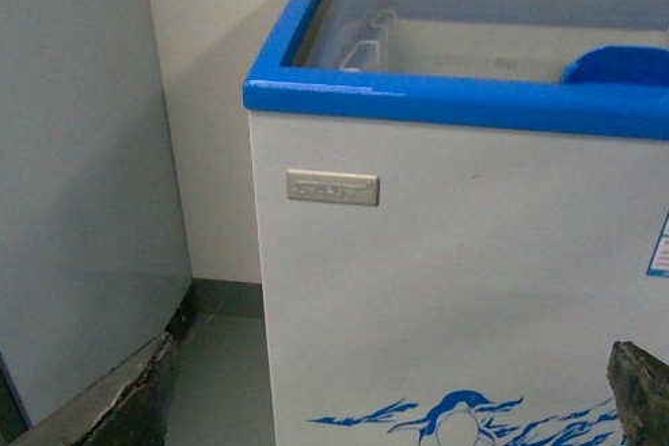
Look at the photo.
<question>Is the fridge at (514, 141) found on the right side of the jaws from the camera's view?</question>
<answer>Yes</answer>
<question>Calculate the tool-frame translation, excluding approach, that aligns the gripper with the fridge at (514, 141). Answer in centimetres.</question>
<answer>Right by 10.6 cm; down by 5.2 cm</answer>
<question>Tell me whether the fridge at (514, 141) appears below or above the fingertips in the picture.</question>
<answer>Above</answer>
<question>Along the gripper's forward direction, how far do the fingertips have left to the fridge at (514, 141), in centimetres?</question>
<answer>Approx. 27.0 cm</answer>
